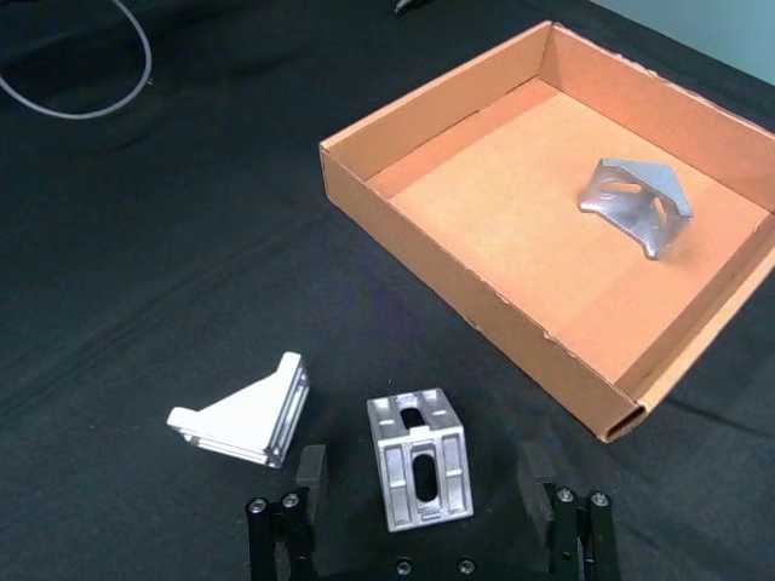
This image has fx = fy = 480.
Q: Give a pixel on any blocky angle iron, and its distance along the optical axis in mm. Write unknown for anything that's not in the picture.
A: (x=420, y=460), 188 millimeters
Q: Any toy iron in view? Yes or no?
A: No
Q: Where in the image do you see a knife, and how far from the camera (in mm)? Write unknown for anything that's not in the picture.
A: unknown
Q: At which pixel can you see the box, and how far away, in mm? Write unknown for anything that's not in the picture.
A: (x=460, y=274), 220 millimeters
